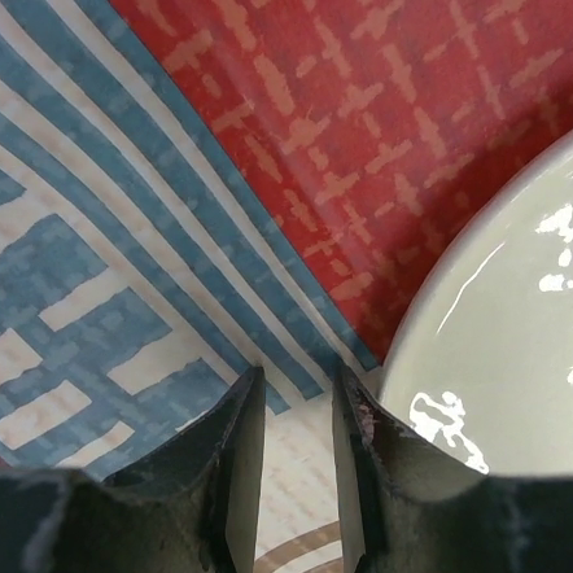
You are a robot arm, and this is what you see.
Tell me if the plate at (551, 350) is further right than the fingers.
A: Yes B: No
A
